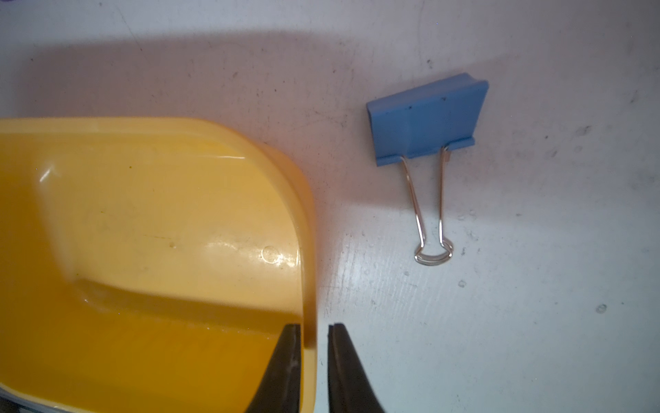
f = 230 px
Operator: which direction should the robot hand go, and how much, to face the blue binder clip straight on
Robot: 1.9 in to the right; 2.8 in up
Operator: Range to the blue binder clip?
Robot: 4.4 in
